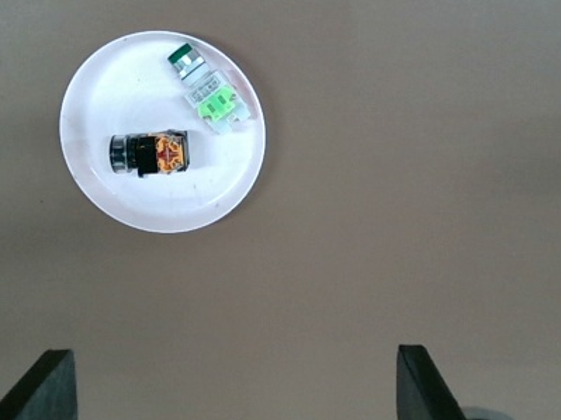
Q1. Range to the white plate seen at <127, 90>? Use mm.
A1. 498 mm

Q2. Ignore everything else; how wide is the white plate seen at <127, 90>? Use mm.
A2. 185 mm

